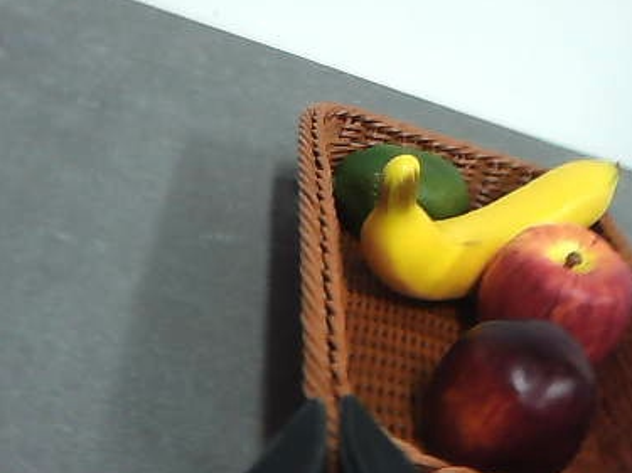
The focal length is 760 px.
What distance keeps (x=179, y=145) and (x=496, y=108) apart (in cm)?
38.8

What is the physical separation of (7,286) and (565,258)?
0.815ft

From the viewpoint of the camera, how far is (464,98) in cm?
75.0

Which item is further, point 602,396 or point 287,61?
point 287,61

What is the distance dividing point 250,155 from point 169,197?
0.10 m

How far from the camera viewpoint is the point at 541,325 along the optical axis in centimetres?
29.8

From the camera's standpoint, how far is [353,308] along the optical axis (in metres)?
0.37

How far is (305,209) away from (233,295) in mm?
63

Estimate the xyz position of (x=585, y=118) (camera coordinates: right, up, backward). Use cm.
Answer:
(27.1, 11.9, -76.4)

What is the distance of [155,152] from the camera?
464 millimetres

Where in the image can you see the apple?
(560, 292)

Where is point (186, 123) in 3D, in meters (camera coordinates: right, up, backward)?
(-0.086, 0.075, -0.512)

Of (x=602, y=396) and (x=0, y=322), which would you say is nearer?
(x=0, y=322)

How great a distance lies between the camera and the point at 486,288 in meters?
0.37

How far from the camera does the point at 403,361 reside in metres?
0.35

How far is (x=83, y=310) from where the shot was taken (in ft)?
1.06

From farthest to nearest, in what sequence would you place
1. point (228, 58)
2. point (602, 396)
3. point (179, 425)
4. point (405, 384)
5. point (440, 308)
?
point (228, 58), point (440, 308), point (602, 396), point (405, 384), point (179, 425)

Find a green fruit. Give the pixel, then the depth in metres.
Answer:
(363,184), 0.412 metres

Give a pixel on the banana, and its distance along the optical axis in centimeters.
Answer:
[464, 238], 38.4 centimeters

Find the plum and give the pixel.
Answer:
(509, 399)

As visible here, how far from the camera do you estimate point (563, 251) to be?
1.190 feet
